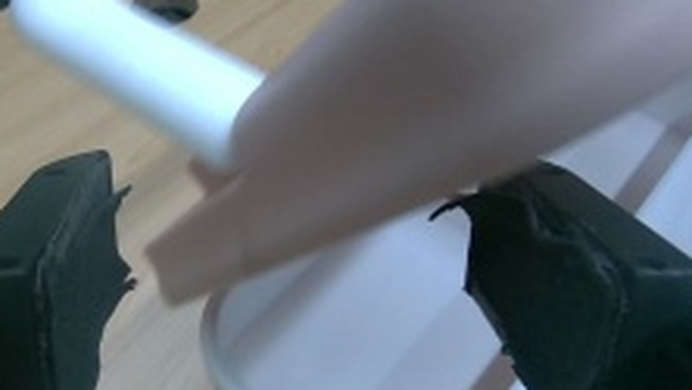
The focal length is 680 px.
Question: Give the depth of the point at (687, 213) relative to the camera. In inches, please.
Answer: Its depth is about 10.5 in.

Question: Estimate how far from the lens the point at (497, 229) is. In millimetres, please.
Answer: Close to 107 mm.

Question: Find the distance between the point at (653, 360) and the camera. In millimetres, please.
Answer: 83 mm or so.

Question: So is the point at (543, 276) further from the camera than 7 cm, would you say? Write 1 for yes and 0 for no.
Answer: 1

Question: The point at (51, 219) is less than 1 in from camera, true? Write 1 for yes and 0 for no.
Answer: 0

